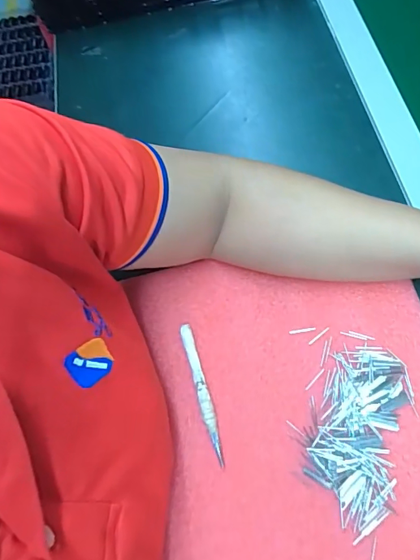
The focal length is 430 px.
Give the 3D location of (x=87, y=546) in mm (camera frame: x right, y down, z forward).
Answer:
(-58, 132, 252)

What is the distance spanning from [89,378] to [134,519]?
85 mm

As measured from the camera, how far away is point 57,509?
24.8 centimetres

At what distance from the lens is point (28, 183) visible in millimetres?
232

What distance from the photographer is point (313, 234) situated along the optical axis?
0.33m

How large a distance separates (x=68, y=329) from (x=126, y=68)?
1.344 feet

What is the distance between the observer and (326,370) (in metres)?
0.35

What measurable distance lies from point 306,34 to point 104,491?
505mm

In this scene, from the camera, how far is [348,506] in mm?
320

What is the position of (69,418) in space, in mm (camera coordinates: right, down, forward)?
(-72, 71, 259)

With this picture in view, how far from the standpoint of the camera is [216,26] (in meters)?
0.53

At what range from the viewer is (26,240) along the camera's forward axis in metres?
0.24

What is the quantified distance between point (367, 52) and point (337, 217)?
28.6 cm

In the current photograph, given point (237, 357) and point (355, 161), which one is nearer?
point (237, 357)

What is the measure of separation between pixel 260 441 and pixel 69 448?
0.15 metres

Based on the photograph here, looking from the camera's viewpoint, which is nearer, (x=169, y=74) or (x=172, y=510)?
(x=172, y=510)

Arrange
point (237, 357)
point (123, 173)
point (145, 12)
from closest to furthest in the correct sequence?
point (123, 173), point (237, 357), point (145, 12)

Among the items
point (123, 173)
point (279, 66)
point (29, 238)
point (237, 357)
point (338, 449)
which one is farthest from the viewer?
point (279, 66)

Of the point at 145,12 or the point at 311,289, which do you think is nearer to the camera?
the point at 311,289

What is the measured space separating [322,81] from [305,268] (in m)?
0.25

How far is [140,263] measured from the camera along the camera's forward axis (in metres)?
0.37

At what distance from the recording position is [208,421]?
0.35m

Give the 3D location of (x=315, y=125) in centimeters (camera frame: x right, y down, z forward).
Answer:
(11.8, -17.3, 44.2)
